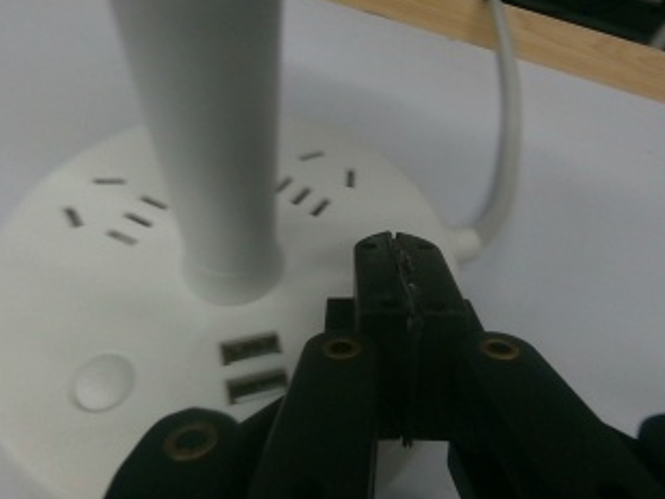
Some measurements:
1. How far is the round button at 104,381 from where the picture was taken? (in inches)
3.8 inches
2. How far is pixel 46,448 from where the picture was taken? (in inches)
3.5 inches
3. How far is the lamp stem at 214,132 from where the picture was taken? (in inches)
2.8 inches
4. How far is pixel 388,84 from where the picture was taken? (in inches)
8.4 inches
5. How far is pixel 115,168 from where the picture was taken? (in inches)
5.1 inches
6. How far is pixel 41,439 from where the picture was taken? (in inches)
3.6 inches
